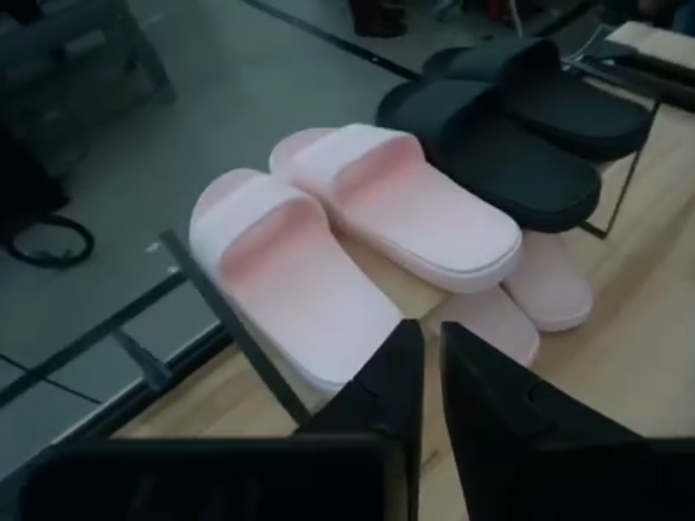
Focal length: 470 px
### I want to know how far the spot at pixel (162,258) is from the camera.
The spot at pixel (162,258) has a depth from the camera of 188.8 centimetres.

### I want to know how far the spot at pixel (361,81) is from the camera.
The spot at pixel (361,81) has a depth from the camera of 243.4 centimetres.

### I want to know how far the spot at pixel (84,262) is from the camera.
The spot at pixel (84,262) has a depth from the camera of 194.4 centimetres.

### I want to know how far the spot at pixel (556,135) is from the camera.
The spot at pixel (556,135) has a depth from the camera of 39.6 centimetres.

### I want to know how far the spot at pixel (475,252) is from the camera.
The spot at pixel (475,252) has a depth from the camera of 32.9 centimetres.

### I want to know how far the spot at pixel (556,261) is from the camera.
The spot at pixel (556,261) has a depth from the camera of 49.4 centimetres.

